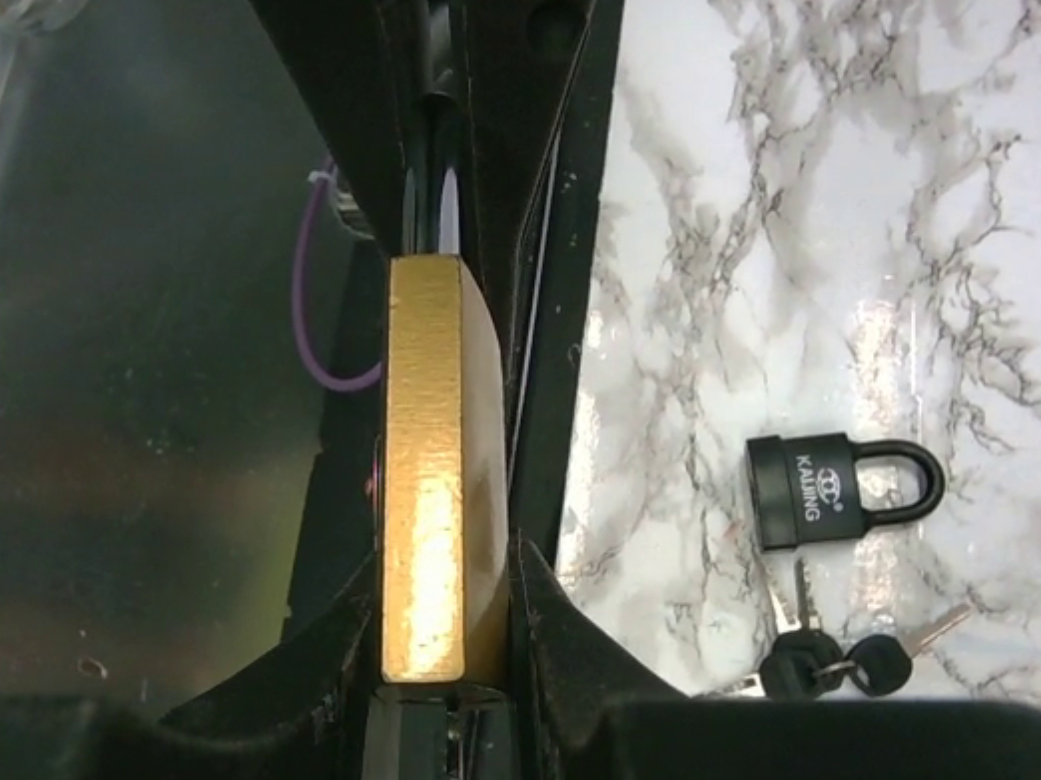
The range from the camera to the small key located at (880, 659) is 36.3 cm.
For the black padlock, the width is 5.0 cm.
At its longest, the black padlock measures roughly 8.9 cm.
